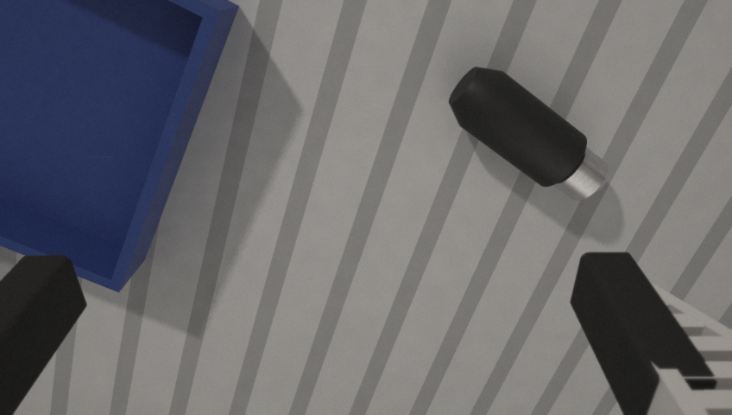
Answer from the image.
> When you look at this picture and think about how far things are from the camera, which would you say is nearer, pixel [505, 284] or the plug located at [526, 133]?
plug located at [526, 133]
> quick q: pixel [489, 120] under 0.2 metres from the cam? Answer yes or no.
Yes.
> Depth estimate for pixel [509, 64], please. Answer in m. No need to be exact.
0.17
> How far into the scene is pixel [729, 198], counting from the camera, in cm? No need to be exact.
18
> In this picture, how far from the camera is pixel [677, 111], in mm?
172
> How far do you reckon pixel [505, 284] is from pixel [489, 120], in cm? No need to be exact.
7
